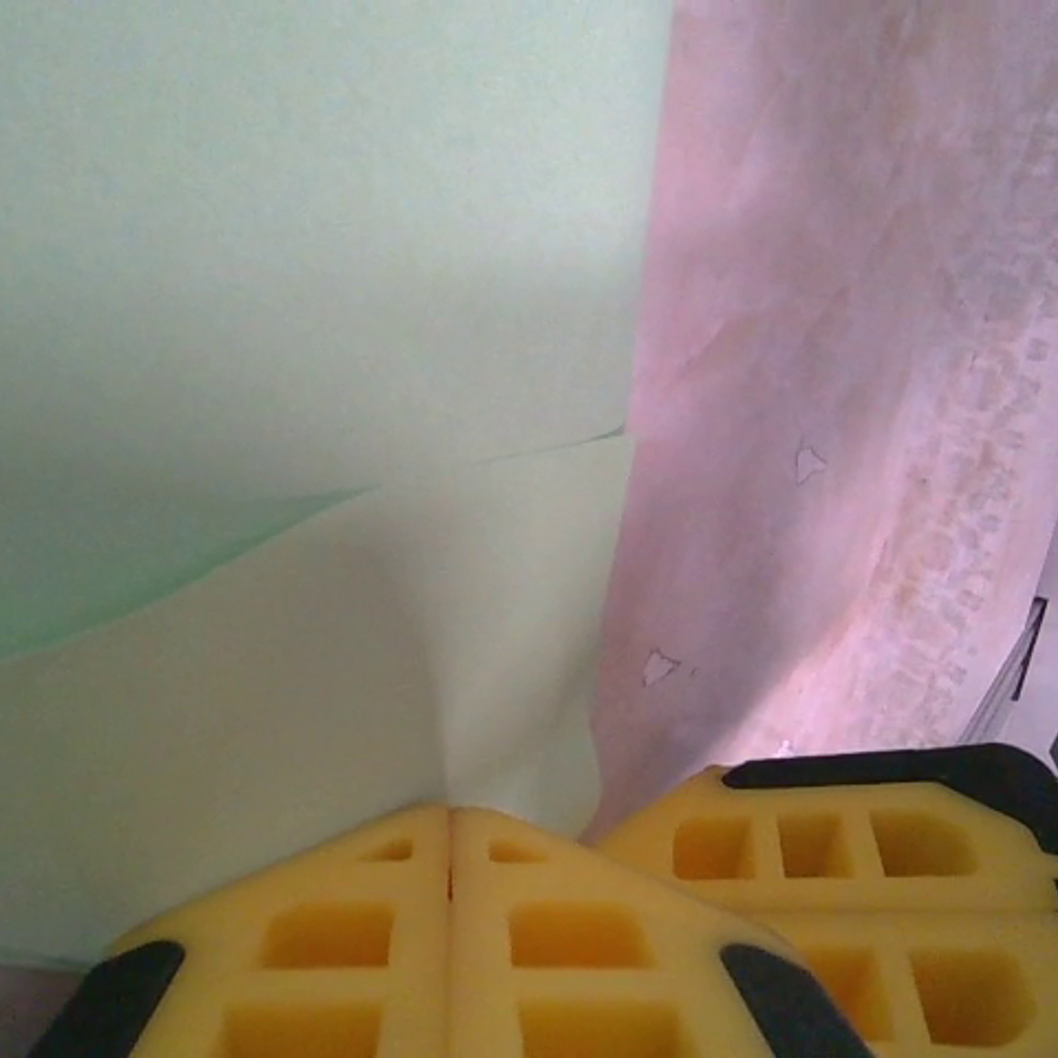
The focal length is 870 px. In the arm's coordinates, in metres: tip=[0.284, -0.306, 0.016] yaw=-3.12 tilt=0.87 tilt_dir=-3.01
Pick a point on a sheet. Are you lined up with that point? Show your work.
Sheet: at (192, 331)
Going straight down, the gripper lands at: (431, 842)
Error right in the picture ≈ -0.024 m
Error up in the picture ≈ 0.058 m
Picture right, in the arm's axes = (cos(yaw), sin(yaw)) = (cos(-3.12), sin(-3.12)) = (-1.000, -0.022)
Picture up, in the arm's axes = (-sin(yaw), cos(yaw)) = (0.022, -1.000)
Move = error right · picture right + error up · picture up = -0.024 · (-1.000, -0.022) + 0.058 · (0.022, -1.000) = (0.025, -0.057) m
New position = tip + move = (0.284, -0.306) + (0.025, -0.057) = (0.309, -0.363) m
Distance to move = √(0.025² + (-0.057)²) = 0.062 m
Lined up (within 0.02 m)? 0.062 ≥ 0.02, so no
